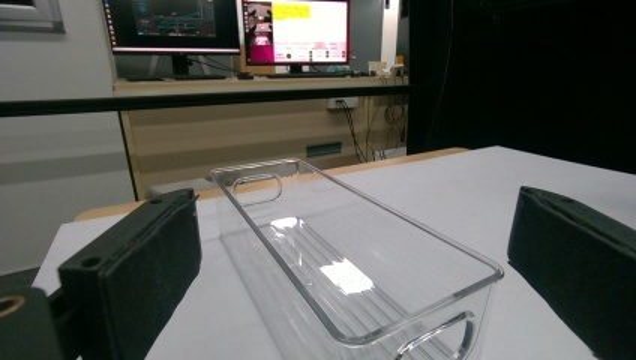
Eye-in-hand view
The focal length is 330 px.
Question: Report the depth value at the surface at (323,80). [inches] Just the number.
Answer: 63.4

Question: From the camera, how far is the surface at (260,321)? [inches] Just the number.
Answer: 9.7

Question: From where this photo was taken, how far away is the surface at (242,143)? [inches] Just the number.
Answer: 60.8

